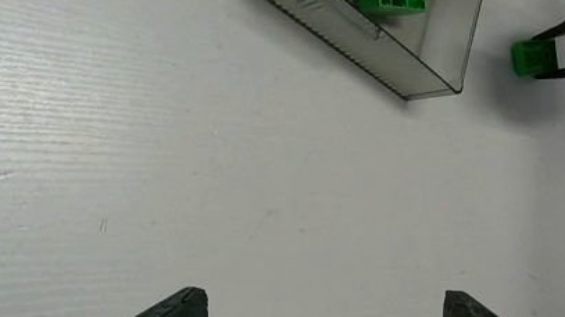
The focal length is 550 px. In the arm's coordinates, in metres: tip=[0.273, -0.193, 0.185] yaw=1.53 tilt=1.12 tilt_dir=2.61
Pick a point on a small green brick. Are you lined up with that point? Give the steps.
Small green brick: pixel (533, 54)
Spot straight below the gripper: (100, 281)
Gap right in the picture ≈ 0.379 m
Gap up in the picture ≈ 0.204 m
Picture right, in the arm's axes = (cos(yaw), sin(yaw)) = (cos(1.53), sin(1.53)) = (0.041, 0.999)
Picture up, in the arm's axes = (-sin(yaw), cos(yaw)) = (-0.999, 0.041)
Move = gap right × picture right + gap up × picture up = 0.379 × (0.041, 0.999) + 0.204 × (-0.999, 0.041) = (-0.188, 0.387) m
Target = tip + move = (0.273, -0.193) + (-0.188, 0.387) = (0.085, 0.194) m
Distance to move = √((-0.188)² + 0.387²) = 0.430 m
Lined up (within 0.02 m)? 0.430 ≥ 0.02, so no
